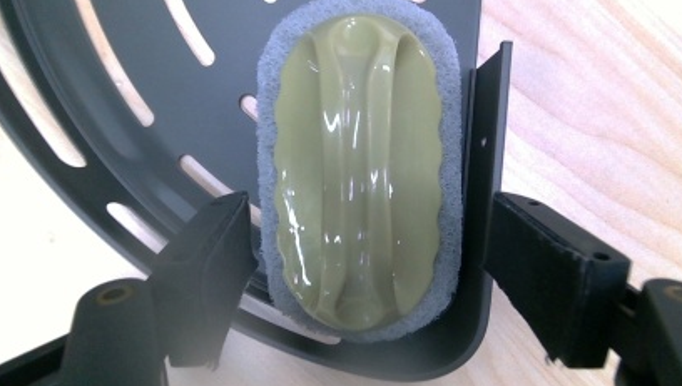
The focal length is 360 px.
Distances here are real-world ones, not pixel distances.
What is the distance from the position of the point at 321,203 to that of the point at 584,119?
0.123m

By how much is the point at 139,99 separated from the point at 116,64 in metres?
0.020

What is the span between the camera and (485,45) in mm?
157

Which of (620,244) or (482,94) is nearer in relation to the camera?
(482,94)

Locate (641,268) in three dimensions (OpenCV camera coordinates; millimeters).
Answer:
(135, 34, 163)

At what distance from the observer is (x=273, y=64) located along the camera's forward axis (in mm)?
138

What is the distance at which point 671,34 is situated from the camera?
0.152 metres

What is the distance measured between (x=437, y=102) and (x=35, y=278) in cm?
21.0

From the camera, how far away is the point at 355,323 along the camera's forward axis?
0.425ft

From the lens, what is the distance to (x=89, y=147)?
0.167 meters

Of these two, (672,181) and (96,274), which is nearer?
(672,181)

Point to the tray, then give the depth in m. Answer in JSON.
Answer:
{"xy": [151, 94], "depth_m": 0.169}

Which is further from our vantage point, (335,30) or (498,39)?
(498,39)

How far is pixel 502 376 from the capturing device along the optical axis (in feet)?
0.565

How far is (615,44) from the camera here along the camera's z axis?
154 mm

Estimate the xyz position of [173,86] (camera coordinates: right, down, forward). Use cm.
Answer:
(-7.8, -5.0, 16.8)

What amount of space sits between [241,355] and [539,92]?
0.606ft

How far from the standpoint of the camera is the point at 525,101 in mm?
159
